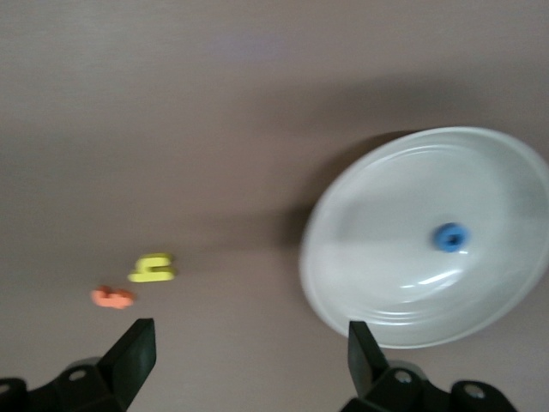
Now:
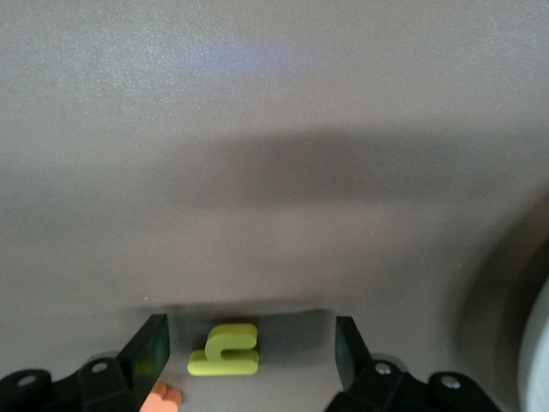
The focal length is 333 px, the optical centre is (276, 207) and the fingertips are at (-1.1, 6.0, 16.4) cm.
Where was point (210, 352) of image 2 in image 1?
[141, 268]
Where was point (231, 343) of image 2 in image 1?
[153, 263]
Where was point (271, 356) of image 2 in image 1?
[185, 267]
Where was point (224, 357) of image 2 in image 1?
[150, 271]
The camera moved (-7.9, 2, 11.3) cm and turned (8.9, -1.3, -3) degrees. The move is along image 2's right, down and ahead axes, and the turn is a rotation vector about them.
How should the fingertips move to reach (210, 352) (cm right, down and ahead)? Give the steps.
Same point in image 1: (141, 268)
Lens distortion: small
With the camera's turn undone = (141, 268) rotated by (-8.9, 1.3, 3) degrees = (140, 315)
Shift in x = 140 - 210 = -70 px
Pixels from centre = 140 - 276 = -136 px
Depth = (focal length × move right - pixels from centre × move ahead) / shift = (333 × (-7.9) - (-136) × 11.3) / (-70) = (-2630.7 - (-1536.8)) / (-70) = -1093.9 / (-70) = 15.6 cm
Right of the camera = (x - centre x) × depth / focal length = (210 - 276) × 15.6 / 333 = -3.1 cm
Down from the camera = (y - centre y) × depth / focal length = (352 - 207) × 15.6 / 333 = 6.8 cm
Offset = (right, down, depth) - fingertips = (-3.1, 6.8, 15.6) - (-1.1, 6.0, 16.4) = (-2.0, 0.8, -0.8) cm
Between the fingers? maybe
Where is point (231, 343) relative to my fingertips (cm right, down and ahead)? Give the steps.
Same point in image 1: (153, 263)
Lens distortion: small
With the camera's turn undone = (153, 263) rotated by (-8.9, 1.3, 3) degrees = (153, 311)
Shift in x = 153 - 231 = -78 px
Pixels from centre = 153 - 276 = -123 px
Depth = (focal length × move right - pixels from centre × move ahead) / shift = (333 × (-7.9) - (-123) × 11.3) / (-78) = (-2630.7 - (-1389.9)) / (-78) = -1240.8 / (-78) = 15.9 cm
Right of the camera = (x - centre x) × depth / focal length = (231 - 276) × 15.9 / 333 = -2.1 cm
Down from the camera = (y - centre y) × depth / focal length = (343 - 207) × 15.9 / 333 = 6.5 cm
Offset = (right, down, depth) - fingertips = (-2.1, 6.5, 15.9) - (-1.1, 6.0, 16.4) = (-1.0, 0.5, -0.5) cm
Between the fingers? yes
